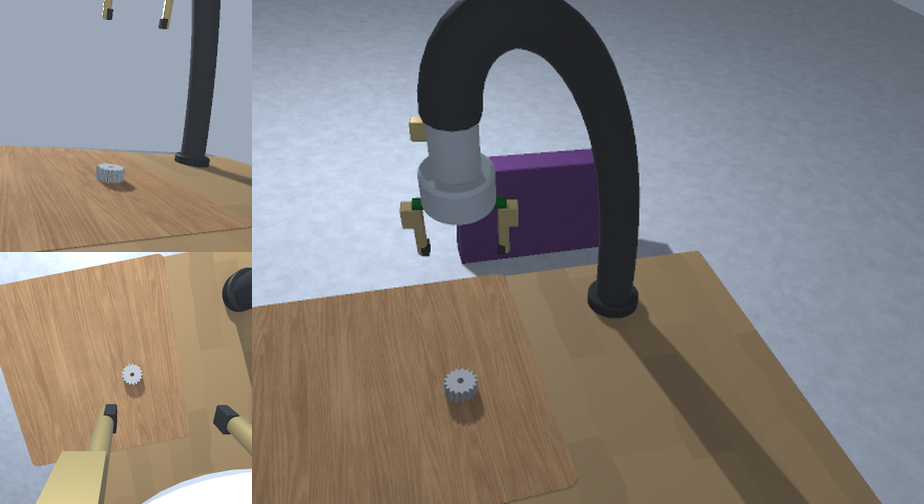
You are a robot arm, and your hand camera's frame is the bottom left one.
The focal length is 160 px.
Along the tool axis, the gear sits beyond the tool tip by 23.6 centimetres.
Aligning the TCP with the gear requires a shift to the left.
